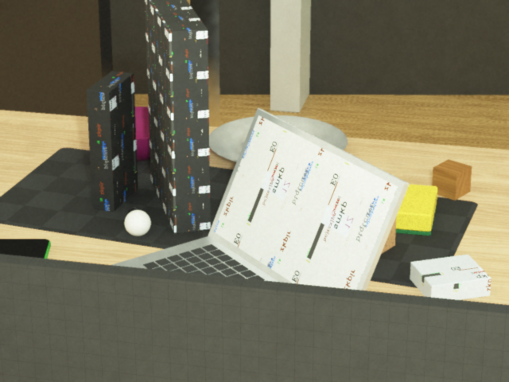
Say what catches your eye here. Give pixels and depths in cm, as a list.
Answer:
- box (179, 113): 193.4 cm

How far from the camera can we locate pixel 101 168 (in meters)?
2.053

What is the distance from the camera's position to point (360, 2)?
4685 millimetres

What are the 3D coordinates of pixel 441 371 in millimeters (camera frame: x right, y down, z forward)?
(200, 193, 1486)

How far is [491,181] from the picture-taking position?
218.3 centimetres

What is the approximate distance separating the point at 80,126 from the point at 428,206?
68.8 centimetres

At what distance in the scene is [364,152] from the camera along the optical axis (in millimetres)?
2292

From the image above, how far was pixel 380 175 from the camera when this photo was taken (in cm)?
174.1

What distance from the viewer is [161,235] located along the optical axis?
6.571 ft

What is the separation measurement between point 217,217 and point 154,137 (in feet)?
0.669

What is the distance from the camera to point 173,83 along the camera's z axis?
1.914 m

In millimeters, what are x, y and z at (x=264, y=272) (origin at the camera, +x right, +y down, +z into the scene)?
(13, 110, 1869)

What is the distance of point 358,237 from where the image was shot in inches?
68.84

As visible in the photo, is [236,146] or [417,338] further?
[236,146]

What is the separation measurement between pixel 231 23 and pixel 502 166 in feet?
8.468

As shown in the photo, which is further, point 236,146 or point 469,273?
point 236,146

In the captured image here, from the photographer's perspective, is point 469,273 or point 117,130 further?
point 117,130

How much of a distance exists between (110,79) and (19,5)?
7.213ft
